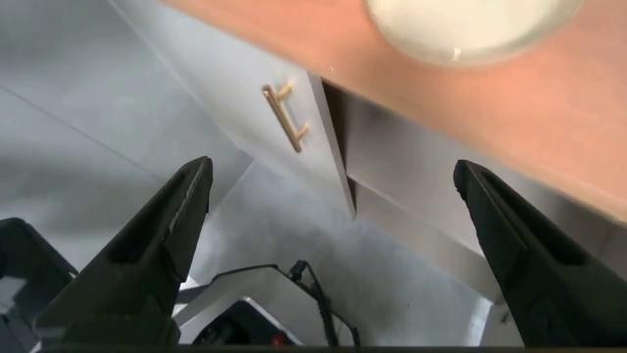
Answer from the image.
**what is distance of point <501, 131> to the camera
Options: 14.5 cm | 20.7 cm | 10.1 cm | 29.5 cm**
20.7 cm

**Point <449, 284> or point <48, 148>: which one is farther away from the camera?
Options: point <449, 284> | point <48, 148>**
point <449, 284>

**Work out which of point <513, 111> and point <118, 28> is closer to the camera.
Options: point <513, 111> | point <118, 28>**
point <513, 111>

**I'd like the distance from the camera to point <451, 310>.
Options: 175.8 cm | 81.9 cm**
81.9 cm

